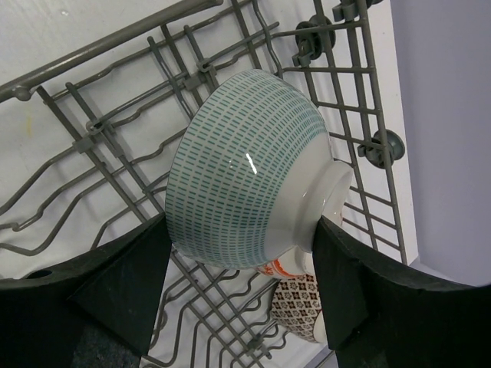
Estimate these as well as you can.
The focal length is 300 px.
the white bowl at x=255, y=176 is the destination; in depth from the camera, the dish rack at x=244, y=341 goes closer
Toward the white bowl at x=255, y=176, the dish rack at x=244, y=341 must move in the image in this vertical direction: up.
